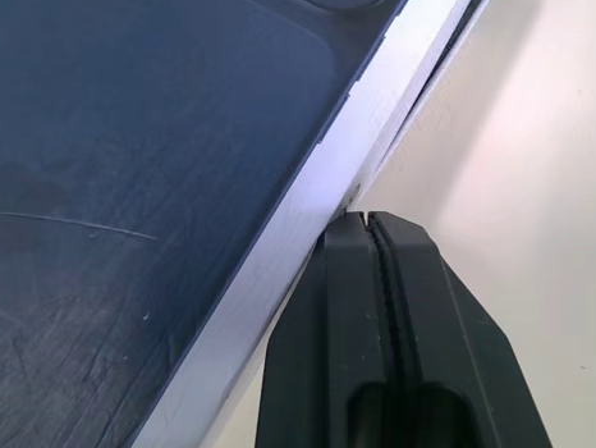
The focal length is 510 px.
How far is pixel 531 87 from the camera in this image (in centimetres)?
13.1

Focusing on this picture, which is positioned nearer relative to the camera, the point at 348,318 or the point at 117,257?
the point at 348,318

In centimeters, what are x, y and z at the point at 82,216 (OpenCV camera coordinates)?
(-3.7, -0.1, 8.7)

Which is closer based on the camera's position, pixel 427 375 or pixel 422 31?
pixel 427 375

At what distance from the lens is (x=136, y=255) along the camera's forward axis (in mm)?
86

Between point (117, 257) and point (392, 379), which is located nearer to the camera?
point (392, 379)

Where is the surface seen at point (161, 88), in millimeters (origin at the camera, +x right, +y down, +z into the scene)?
(-25, -25, 92)

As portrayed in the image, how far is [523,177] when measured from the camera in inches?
5.01

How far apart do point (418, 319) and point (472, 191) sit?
0.07 m

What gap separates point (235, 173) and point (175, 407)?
0.130 ft

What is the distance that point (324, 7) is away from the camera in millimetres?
93

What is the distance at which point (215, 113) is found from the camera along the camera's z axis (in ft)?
0.30

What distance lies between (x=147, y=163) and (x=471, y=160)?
3.22 inches

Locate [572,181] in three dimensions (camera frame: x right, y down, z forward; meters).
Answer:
(0.071, -0.011, 0.126)

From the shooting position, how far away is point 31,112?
9.1cm

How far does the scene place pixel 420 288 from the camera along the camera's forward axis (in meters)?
0.07

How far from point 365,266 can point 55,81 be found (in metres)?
0.07

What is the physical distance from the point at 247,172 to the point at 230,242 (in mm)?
13

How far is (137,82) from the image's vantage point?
0.09 meters

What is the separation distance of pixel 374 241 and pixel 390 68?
0.03m

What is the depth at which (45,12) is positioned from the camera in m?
0.10
